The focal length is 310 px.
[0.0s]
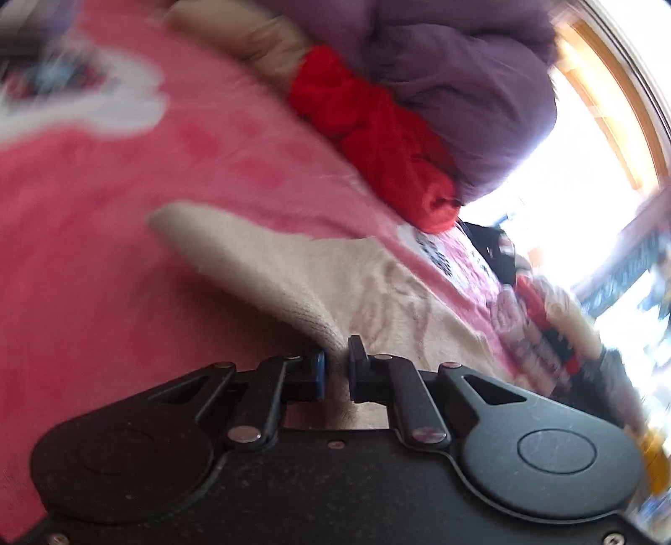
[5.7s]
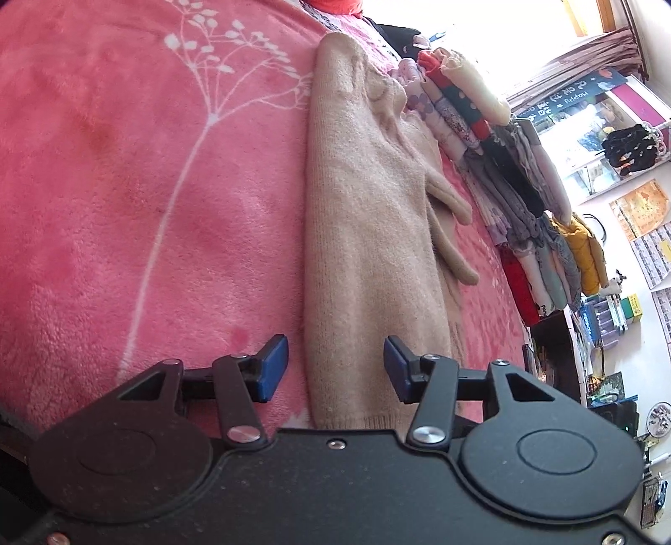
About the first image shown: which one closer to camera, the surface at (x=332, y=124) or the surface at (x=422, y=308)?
The surface at (x=422, y=308)
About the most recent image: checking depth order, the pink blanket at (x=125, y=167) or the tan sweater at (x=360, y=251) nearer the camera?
The pink blanket
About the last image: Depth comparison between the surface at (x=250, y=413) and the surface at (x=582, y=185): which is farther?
The surface at (x=582, y=185)
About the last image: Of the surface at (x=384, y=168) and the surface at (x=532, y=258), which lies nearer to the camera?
The surface at (x=384, y=168)
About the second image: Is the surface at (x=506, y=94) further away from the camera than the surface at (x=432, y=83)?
Yes
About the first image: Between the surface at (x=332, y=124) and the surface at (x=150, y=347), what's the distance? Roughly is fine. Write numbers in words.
Four hundred six millimetres
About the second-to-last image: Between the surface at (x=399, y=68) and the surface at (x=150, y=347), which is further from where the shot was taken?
The surface at (x=399, y=68)
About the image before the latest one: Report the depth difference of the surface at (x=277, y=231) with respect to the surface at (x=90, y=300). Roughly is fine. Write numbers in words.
One hundred twenty-five millimetres
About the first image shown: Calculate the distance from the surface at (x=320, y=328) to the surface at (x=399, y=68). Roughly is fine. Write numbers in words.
Five hundred twenty-eight millimetres
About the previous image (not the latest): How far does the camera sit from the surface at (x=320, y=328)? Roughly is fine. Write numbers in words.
One hundred twenty-six millimetres
